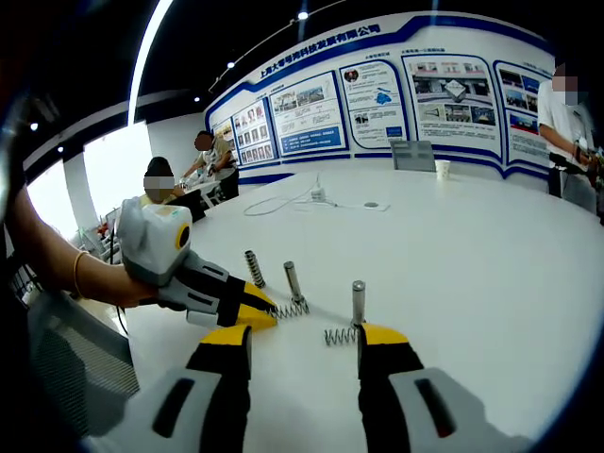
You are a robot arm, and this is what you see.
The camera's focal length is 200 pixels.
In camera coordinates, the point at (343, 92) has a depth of 187.8 centimetres.
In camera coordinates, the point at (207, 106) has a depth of 359.6 centimetres.
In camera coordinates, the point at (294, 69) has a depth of 204.4 centimetres.
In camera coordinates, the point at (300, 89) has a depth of 217.6 centimetres.
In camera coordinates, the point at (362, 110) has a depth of 187.2 centimetres.
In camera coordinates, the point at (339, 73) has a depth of 176.0 centimetres.
